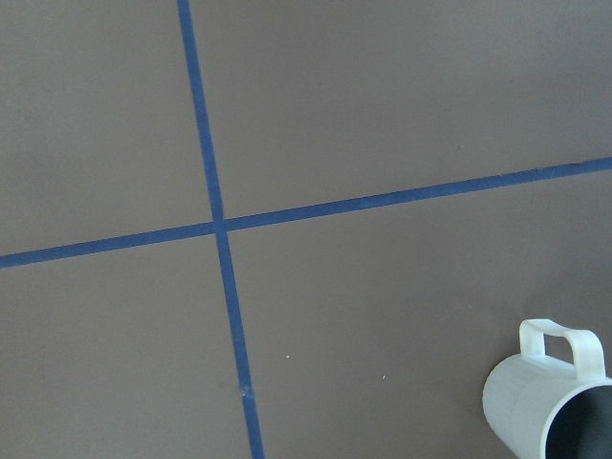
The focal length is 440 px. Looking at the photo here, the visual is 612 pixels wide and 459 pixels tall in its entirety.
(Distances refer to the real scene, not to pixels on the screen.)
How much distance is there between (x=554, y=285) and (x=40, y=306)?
16.34 inches

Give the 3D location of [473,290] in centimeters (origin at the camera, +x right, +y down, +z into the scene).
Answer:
(13.5, 4.7, 35.9)

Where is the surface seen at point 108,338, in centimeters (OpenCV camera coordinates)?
(-15.9, 8.6, 35.7)

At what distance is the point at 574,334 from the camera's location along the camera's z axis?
278 mm

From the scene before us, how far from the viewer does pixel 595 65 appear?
1.219 ft

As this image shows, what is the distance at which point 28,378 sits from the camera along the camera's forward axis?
0.355m

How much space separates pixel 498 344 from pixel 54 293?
35.9 centimetres

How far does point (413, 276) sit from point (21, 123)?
34.7 centimetres

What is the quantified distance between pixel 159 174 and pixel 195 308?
0.113 meters

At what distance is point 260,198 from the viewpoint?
364mm

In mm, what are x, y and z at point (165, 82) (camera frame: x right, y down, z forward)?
(-117, -124, 370)

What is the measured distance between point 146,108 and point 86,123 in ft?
0.168

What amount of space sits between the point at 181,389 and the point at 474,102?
13.17 inches

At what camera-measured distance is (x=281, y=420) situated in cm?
35.3

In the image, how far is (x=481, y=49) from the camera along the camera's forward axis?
1.222ft

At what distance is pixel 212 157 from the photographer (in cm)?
36.6

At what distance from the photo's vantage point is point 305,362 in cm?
35.6

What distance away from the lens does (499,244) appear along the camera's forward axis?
0.362 metres
